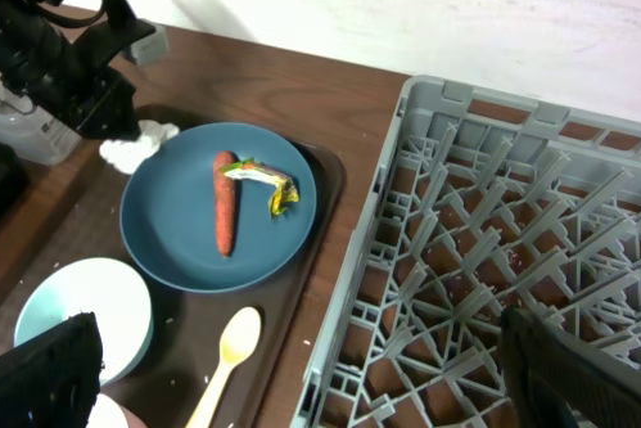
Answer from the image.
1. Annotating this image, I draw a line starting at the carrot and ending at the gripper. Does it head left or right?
right
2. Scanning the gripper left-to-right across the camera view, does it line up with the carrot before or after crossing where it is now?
before
